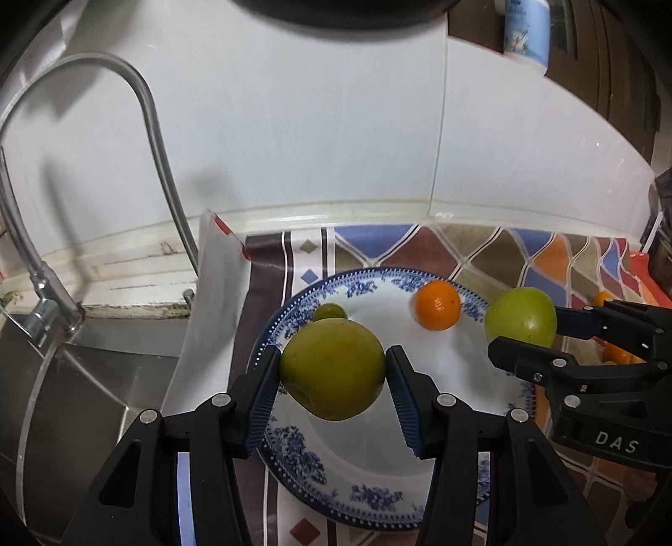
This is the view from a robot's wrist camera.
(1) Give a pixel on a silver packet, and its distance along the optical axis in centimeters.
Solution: I don't see any silver packet in this image.
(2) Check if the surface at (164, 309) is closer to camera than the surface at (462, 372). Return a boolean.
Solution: False
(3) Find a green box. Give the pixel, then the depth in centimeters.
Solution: I don't see a green box.
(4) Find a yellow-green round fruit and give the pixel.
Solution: (332, 370)
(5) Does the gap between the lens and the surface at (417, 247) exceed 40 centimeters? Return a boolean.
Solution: False
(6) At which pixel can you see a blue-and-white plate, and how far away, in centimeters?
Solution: (370, 498), 10.8 centimeters
